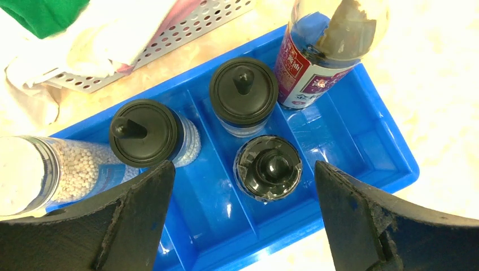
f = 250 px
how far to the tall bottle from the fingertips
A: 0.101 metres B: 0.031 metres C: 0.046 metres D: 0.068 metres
A
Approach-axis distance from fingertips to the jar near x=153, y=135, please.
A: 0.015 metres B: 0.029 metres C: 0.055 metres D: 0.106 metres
C
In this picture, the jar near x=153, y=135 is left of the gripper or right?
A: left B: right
A
